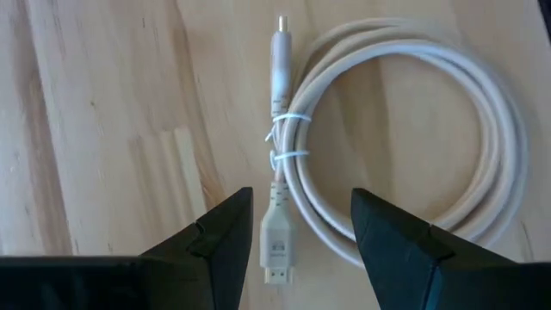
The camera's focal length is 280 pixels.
Is the gap between the camera and pixel (227, 120) smaller than 40 cm?
yes
Is the gap between the camera and the coil near (405, 137) smaller than 8 cm?
no
Is the gap between the camera and pixel (40, 61) smaller than 29 cm?
yes
Is the gap between the camera and pixel (487, 170) smaller than 10 cm?
no
Is the gap between the camera and pixel (171, 45) smaller than 30 cm?
yes
Is the gap between the camera and pixel (490, 212) smaller than 10 cm?
no
how far away is pixel (281, 161) from the coil near (405, 137)
A string stretched from the coil near (405, 137) to pixel (281, 161) would measure 8.0 cm.
